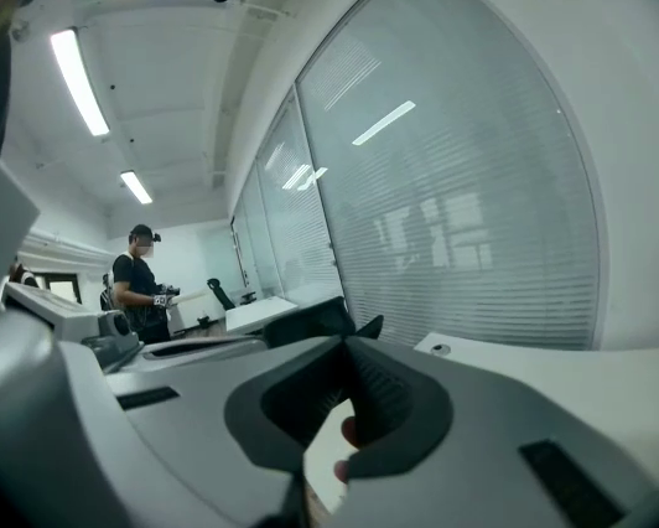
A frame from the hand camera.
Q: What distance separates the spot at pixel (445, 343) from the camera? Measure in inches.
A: approx. 21.7 in
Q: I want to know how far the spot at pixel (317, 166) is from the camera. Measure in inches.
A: approx. 39.5 in
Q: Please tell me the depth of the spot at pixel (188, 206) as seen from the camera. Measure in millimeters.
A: approx. 3892 mm
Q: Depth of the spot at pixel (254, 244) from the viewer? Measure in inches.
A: approx. 101.3 in
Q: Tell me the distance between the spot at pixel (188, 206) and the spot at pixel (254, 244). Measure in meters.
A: approx. 2.939 m
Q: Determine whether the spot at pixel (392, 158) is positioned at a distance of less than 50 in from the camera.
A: yes
